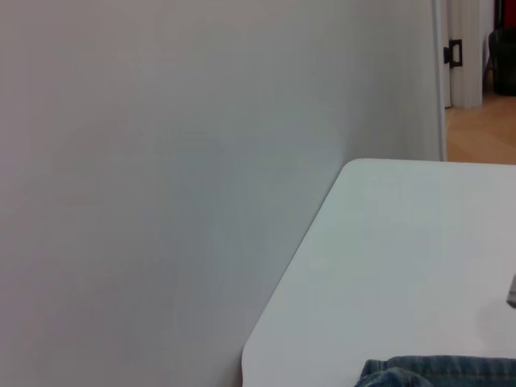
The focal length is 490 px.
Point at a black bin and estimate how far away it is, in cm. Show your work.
Location: (502, 39)
Opposite edges: (502, 28), (502, 93)
Apparent size = 93 - 28 = 65 px
Physical size ≈ 33.2 cm
Depth = focal length * physical size / apparent size = 490 * 33.2 / 65 = 250.3 cm
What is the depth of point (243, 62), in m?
0.519
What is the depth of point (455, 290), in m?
0.553
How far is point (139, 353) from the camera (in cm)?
42.6
